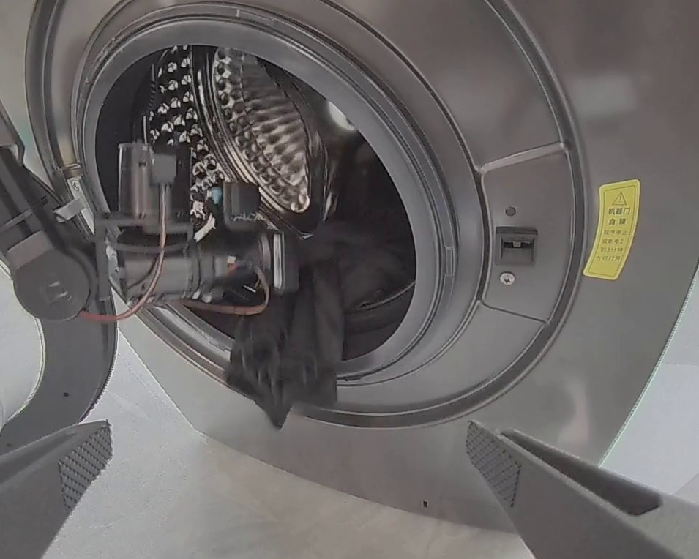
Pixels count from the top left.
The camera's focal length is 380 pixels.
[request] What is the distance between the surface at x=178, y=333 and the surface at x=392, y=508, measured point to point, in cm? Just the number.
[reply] 39.6
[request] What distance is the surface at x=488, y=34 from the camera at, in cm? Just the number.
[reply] 13.3
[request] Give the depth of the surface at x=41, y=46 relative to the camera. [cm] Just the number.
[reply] 20.1
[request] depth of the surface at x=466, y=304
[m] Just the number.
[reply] 0.239
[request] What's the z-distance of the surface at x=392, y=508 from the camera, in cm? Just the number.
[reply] 52.5
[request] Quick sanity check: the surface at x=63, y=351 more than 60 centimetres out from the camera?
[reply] nope
